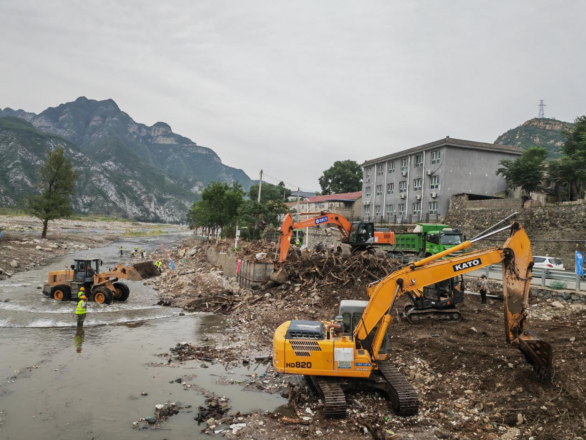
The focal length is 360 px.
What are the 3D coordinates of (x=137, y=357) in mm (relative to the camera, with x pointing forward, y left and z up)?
(12191, 5246, -4632)

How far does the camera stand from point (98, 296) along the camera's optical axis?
19830mm

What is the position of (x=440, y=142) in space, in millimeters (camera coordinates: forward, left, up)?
(39111, -15926, 8409)

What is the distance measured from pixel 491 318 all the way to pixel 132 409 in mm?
13088

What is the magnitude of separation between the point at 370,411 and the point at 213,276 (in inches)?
710

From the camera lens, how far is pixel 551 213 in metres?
27.6

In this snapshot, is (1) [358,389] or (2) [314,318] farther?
(2) [314,318]

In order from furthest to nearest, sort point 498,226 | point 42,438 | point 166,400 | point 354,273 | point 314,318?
point 498,226
point 354,273
point 314,318
point 166,400
point 42,438

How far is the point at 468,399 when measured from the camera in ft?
29.3

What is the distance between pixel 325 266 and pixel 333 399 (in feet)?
40.1

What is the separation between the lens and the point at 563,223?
2665 cm

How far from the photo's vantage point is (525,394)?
848cm

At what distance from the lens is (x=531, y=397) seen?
8.32 m

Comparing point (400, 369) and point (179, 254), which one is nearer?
point (400, 369)

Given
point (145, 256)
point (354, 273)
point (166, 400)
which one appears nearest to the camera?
point (166, 400)

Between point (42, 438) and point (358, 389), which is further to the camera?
point (358, 389)

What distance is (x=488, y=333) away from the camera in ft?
40.9

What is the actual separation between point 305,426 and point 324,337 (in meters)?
2.02

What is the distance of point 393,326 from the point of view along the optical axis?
14.3 m

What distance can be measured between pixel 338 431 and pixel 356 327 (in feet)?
7.55

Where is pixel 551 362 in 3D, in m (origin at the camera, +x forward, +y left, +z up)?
(8.49, -6.06, -3.35)

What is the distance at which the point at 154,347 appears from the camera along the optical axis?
13308 millimetres

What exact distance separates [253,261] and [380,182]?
32282 mm
